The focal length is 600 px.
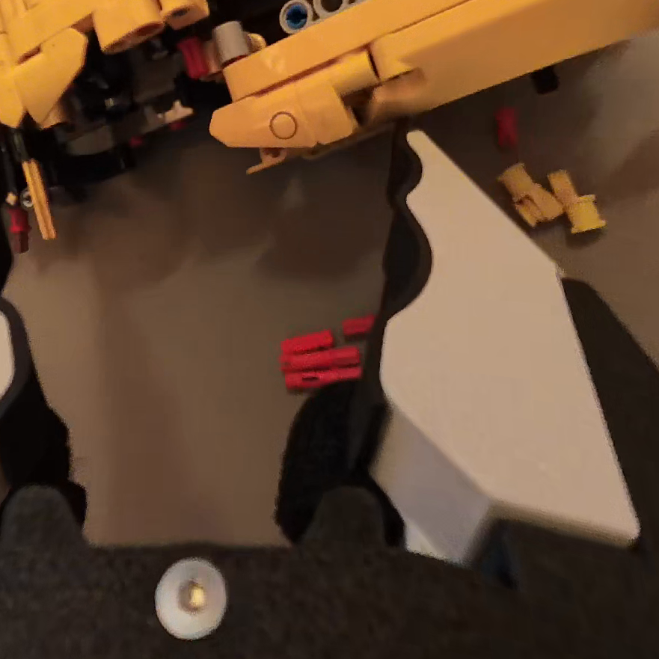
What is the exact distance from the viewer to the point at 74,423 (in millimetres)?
211

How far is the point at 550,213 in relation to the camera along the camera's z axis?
0.514ft

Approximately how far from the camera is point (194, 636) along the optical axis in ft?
0.177

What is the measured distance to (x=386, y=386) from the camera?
0.256 ft

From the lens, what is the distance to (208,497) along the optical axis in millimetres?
199

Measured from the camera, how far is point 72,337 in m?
0.207

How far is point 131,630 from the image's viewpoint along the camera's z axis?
53mm

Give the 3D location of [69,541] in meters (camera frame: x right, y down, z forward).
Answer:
(-0.025, 0.019, 0.059)

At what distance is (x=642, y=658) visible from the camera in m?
0.064

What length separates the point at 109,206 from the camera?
0.649 ft
